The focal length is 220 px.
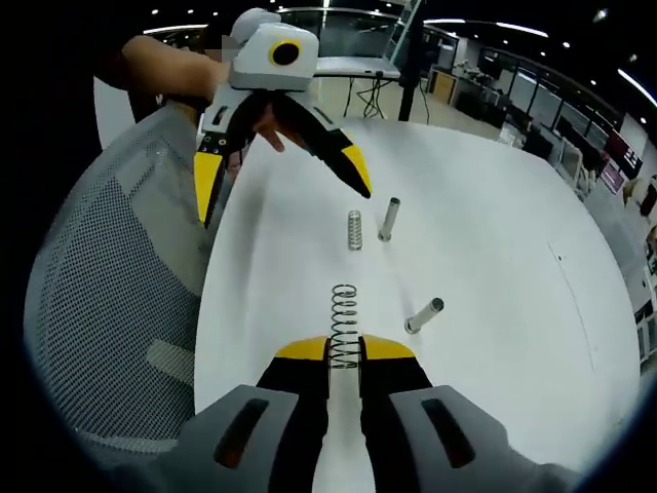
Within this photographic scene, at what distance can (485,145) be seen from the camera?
52.3cm

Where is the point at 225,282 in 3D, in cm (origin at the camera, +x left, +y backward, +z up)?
(12.1, -21.1, -4.3)

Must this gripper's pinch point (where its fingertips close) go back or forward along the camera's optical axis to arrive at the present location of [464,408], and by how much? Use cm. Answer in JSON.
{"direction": "back", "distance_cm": 8.4}

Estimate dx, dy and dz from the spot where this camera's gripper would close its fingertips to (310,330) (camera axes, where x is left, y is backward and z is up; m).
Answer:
(0.029, -0.063, -0.018)

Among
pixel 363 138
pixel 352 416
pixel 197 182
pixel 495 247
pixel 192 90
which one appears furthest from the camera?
pixel 363 138

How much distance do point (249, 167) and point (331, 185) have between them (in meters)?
0.154

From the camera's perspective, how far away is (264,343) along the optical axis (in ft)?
0.579

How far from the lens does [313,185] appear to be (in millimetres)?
318

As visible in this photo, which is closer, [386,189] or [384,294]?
[384,294]

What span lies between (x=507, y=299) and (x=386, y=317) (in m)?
0.171

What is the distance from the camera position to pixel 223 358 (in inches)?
6.37

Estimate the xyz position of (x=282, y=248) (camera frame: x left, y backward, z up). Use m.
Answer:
(0.063, -0.245, -0.005)

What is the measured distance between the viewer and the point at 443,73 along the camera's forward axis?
3.374 m

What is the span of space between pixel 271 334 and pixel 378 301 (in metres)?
0.109

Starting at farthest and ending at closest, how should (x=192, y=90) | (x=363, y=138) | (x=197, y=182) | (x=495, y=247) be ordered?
(x=363, y=138), (x=495, y=247), (x=192, y=90), (x=197, y=182)

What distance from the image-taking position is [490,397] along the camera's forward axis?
0.138 m

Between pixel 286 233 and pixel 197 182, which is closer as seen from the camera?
pixel 197 182

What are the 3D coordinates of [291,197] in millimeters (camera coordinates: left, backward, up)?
(66, -299, 65)

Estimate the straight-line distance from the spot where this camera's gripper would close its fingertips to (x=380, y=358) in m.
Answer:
0.047

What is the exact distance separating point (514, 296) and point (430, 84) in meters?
5.743

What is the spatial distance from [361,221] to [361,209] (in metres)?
0.023

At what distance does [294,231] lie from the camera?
0.855 feet

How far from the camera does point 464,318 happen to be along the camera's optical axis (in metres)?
0.197

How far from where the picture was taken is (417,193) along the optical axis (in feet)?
1.057

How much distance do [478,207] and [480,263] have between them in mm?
126

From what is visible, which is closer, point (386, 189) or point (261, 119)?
point (261, 119)

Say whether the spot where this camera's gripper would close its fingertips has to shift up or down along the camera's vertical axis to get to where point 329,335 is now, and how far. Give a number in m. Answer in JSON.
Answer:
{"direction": "down", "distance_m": 0.022}
